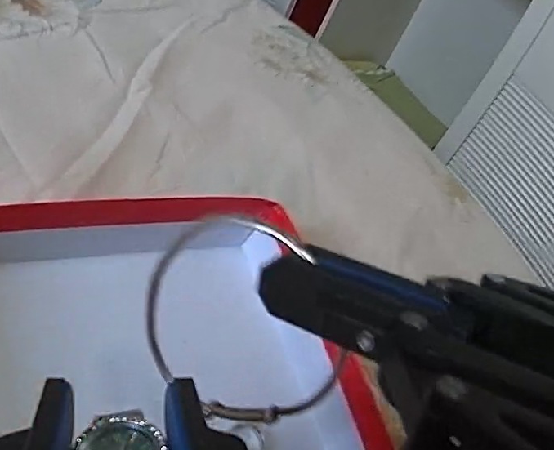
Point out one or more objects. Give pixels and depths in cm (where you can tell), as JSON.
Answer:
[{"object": "red box", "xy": [63, 212], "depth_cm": 19.7}, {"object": "small ring", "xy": [248, 435]}]

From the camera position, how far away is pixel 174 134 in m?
0.310

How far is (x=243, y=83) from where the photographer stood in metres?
0.385

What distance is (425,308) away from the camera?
0.407 ft

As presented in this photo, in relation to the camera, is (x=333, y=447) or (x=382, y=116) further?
(x=382, y=116)

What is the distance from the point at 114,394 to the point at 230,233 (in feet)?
0.355

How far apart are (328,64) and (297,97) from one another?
0.363 ft

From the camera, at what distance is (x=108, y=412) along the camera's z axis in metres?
0.188

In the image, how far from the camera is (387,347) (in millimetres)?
112

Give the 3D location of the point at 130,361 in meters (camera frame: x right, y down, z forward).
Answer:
(-0.062, 0.060, 0.206)

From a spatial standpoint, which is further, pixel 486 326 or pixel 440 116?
pixel 440 116

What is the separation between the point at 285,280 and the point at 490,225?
35.5cm

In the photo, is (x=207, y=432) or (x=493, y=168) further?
(x=493, y=168)

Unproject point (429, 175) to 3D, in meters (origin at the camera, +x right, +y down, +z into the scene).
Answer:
(0.136, -0.044, 0.425)

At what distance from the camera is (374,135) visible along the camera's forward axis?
42.3 cm

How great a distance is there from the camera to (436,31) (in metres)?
1.666

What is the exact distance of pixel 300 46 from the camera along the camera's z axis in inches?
19.44

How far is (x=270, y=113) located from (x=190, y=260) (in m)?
0.159
